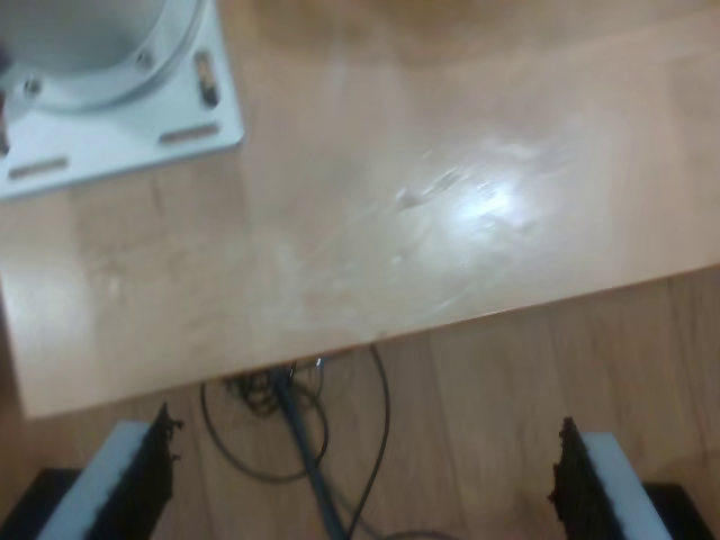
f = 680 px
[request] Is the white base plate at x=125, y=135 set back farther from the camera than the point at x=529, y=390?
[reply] nope
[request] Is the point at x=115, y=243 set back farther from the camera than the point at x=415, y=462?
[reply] nope
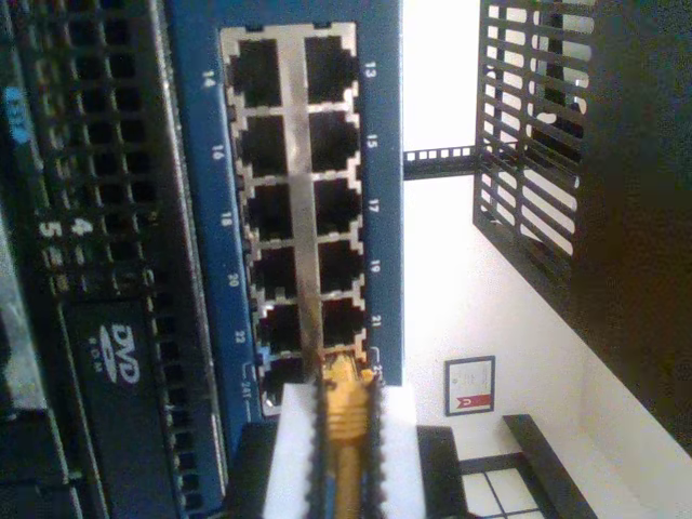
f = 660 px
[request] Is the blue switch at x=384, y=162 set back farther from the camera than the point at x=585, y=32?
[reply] nope
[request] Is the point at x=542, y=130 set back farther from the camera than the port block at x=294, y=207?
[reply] yep
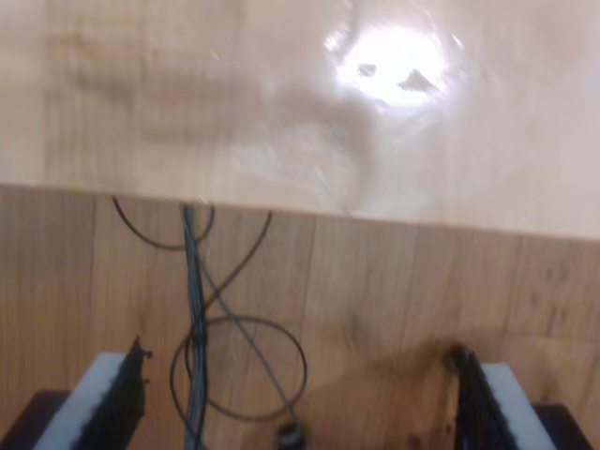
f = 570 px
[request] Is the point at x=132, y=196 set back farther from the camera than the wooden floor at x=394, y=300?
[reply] nope
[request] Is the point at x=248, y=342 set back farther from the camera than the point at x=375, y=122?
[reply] yep
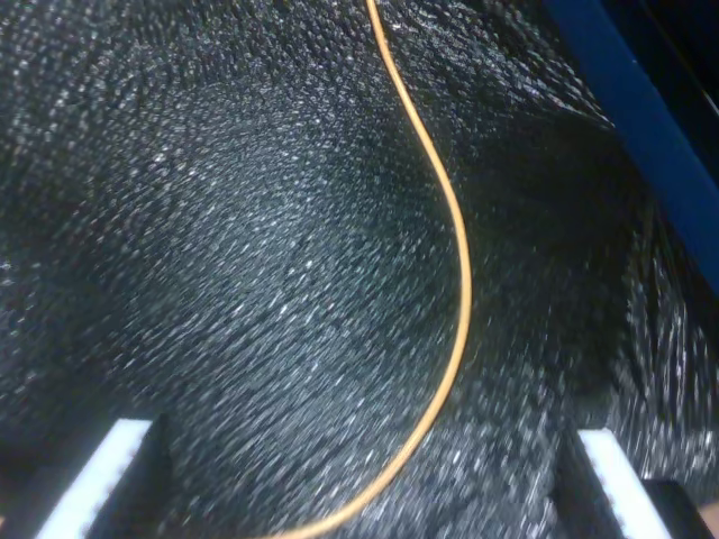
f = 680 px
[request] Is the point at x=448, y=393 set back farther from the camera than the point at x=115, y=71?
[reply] nope
